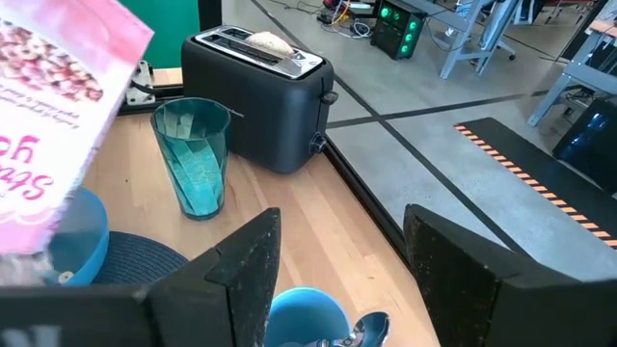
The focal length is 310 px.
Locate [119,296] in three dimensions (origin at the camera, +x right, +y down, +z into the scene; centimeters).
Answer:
(-2.1, 1.4, 3.4)

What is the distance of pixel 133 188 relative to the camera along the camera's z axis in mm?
477

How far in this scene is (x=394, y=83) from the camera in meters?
2.855

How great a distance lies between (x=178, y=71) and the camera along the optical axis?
751mm

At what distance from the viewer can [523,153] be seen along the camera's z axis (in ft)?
7.426

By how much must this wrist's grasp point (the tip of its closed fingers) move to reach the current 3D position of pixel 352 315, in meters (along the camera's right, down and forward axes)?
(0.044, 0.157, 0.268)

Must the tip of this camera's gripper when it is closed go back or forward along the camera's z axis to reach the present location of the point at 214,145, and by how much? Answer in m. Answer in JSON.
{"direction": "forward", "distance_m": 0.252}

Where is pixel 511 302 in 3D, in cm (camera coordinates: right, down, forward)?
(3.7, 2.4, 5.6)

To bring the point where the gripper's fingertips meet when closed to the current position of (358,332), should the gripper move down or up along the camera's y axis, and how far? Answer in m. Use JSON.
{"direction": "down", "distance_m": 0.107}

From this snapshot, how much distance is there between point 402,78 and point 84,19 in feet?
9.740

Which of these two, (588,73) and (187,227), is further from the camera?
(588,73)

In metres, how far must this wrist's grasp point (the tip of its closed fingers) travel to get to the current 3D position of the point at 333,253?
0.345

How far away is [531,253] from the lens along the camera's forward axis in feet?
5.172

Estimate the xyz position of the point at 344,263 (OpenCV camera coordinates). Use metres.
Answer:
(0.051, 0.127, 0.430)

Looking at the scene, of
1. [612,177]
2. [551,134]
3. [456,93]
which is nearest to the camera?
[612,177]

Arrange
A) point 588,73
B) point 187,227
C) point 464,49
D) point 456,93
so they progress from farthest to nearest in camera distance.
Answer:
1. point 464,49
2. point 456,93
3. point 588,73
4. point 187,227

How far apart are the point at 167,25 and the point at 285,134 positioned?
1.501 metres

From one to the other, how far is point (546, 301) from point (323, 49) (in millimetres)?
3465

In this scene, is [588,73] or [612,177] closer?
[612,177]

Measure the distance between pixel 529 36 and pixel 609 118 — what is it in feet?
10.566

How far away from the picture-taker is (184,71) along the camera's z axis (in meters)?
0.499

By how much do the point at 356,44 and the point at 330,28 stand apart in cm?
52.0

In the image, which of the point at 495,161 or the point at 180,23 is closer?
the point at 180,23

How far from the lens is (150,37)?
1.230ft

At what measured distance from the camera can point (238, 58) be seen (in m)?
0.456

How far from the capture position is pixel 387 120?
2355mm

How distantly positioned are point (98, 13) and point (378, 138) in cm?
196.5
